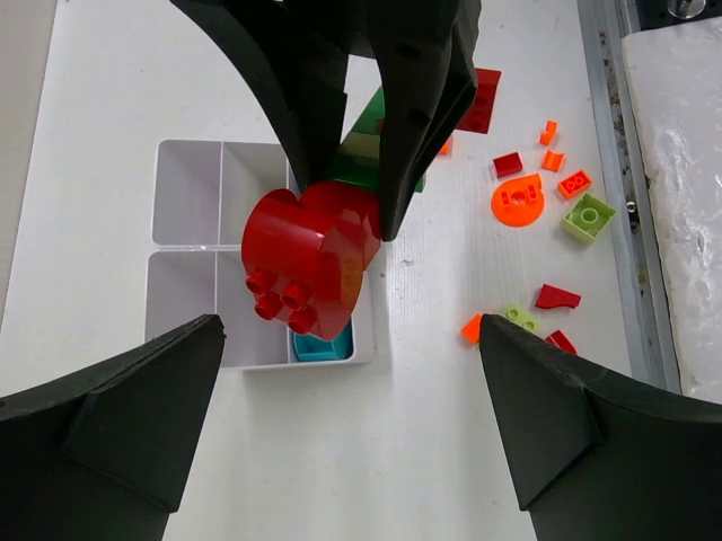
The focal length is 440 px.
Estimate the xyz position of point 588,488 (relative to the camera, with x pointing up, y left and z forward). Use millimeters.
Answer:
(-38, -40, 79)

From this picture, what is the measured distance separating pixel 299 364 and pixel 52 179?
0.471 meters

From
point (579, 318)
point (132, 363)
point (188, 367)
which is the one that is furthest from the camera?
point (579, 318)

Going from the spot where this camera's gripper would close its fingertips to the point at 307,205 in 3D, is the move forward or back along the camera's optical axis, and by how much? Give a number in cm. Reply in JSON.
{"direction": "forward", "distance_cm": 3.2}

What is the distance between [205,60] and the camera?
551 mm

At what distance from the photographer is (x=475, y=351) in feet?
1.288

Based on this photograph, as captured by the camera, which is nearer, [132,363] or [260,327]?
[132,363]

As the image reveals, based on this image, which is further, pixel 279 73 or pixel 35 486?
pixel 279 73

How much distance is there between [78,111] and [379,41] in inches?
24.94

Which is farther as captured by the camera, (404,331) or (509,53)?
(509,53)

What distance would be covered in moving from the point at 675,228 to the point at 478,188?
168 millimetres

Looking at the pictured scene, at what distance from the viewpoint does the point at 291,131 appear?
17.1cm

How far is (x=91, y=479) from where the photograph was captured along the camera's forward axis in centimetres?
8.2

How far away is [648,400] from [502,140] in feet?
1.298

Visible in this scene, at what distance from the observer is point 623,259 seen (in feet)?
1.243

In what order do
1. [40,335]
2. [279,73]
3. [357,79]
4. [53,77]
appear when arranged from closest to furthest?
[279,73], [357,79], [40,335], [53,77]

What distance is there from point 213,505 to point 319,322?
348 mm

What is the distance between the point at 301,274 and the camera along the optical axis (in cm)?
15.6

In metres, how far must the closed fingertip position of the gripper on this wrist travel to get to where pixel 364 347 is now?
0.235

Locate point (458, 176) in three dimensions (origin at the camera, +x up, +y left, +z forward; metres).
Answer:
(0.098, -0.092, 0.432)

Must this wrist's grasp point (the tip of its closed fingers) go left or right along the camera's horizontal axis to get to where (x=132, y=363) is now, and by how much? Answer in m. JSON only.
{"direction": "left", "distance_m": 0.047}

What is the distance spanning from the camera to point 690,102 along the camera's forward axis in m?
0.389

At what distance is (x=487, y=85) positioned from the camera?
0.836ft

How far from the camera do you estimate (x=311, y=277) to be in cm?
15.5

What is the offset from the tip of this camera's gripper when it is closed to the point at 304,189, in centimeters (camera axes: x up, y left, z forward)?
(5.5, 2.1, 4.8)

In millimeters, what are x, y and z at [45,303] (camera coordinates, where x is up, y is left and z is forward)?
(-33, 387, 531)

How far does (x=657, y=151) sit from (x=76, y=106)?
2.273ft
